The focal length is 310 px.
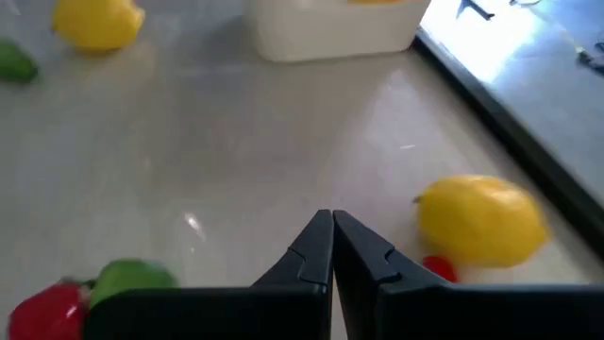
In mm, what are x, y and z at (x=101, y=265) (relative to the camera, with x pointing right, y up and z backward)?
(-116, -54, -171)

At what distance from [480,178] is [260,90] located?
0.20 m

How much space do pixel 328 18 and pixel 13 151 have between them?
0.27 meters

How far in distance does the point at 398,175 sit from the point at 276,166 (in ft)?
0.31

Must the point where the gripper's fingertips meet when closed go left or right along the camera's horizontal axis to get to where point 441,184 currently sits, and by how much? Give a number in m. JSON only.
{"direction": "right", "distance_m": 0.071}

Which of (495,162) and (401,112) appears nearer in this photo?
(495,162)

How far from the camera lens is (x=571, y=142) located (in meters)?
1.61

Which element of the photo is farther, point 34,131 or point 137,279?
point 34,131

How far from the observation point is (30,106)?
239mm

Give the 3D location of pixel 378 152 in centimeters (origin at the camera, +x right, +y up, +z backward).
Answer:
(5.8, 1.4, -25.0)

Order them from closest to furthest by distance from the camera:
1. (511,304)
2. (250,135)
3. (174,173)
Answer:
(511,304), (174,173), (250,135)

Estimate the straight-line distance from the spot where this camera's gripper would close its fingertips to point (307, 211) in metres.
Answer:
0.10

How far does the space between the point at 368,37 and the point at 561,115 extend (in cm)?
202.2

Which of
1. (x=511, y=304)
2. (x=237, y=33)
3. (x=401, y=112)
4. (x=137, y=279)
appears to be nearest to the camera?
(x=511, y=304)

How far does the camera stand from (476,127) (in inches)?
11.08

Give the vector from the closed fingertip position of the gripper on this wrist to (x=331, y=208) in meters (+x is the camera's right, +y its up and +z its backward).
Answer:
(0.006, -0.008, -0.103)

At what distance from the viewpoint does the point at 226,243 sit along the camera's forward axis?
18.8cm

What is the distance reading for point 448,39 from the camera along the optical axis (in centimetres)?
34.5

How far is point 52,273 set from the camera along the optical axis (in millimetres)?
165

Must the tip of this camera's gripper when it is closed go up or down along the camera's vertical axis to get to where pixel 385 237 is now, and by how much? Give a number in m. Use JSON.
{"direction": "down", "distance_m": 0.026}

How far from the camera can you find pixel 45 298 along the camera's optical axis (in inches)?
5.44

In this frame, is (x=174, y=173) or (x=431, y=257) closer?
(x=431, y=257)

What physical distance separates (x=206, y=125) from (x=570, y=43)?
3.16 meters

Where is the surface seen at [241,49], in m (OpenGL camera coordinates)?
(-0.070, 0.127, -0.321)

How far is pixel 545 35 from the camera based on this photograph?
7.971ft

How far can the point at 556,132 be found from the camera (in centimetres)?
165.2

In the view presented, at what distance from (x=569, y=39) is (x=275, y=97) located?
3180 millimetres
